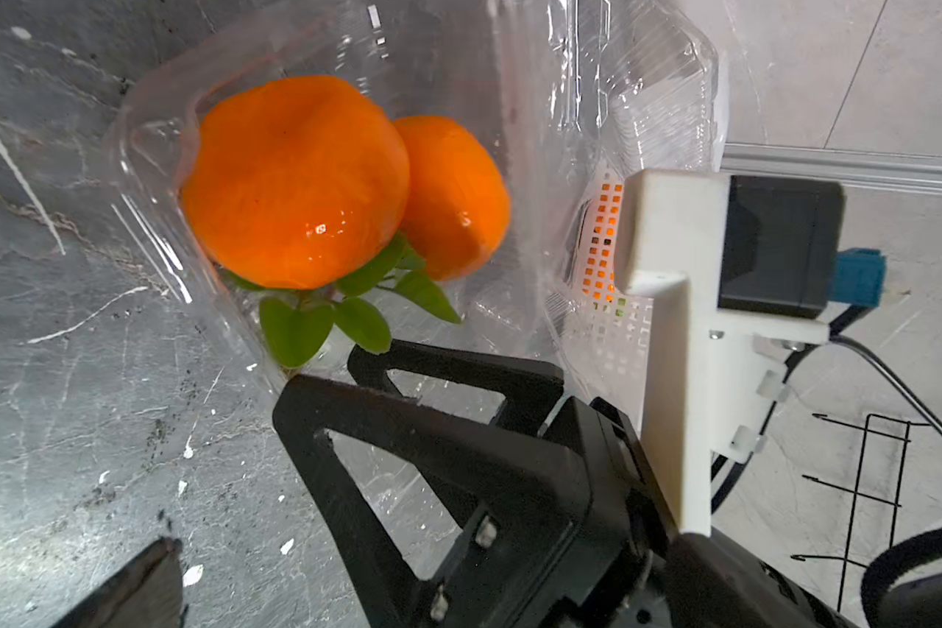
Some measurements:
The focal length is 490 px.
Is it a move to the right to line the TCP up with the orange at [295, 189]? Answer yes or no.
No
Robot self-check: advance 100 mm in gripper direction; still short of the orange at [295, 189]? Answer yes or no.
No
